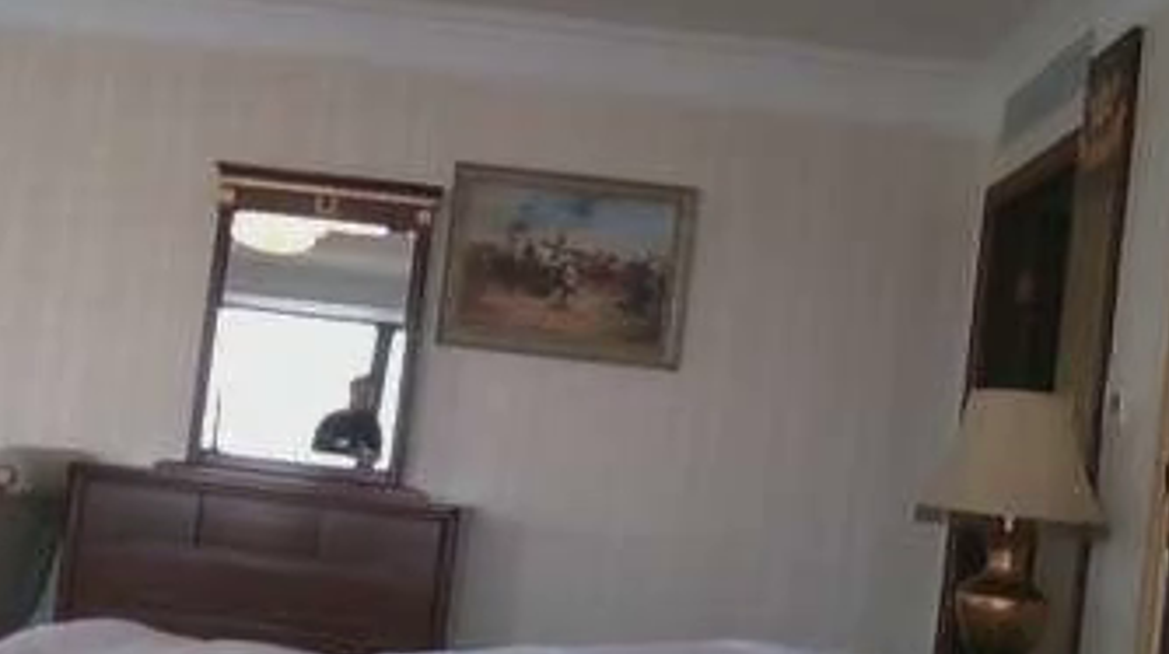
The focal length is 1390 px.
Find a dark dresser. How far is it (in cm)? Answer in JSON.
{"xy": [176, 547], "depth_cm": 394.7}
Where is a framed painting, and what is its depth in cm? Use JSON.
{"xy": [565, 267], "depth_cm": 440.6}
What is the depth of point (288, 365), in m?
4.381
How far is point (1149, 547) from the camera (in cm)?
285.1
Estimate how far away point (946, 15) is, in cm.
399.4
